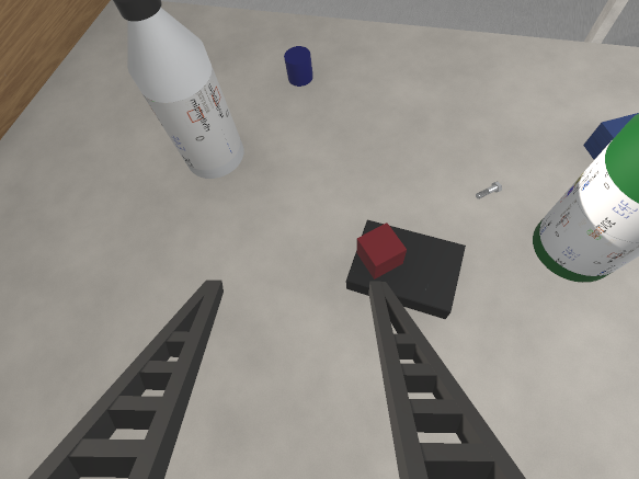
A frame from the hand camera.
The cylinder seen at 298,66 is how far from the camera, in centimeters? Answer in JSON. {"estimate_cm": 43.1}
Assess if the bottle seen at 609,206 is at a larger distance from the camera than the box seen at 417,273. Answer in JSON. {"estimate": false}
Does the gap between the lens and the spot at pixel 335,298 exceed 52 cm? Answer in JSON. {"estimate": false}
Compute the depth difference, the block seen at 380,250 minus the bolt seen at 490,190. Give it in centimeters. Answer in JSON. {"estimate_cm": -6.5}
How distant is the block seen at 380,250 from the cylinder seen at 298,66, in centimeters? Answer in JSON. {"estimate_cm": 25.3}
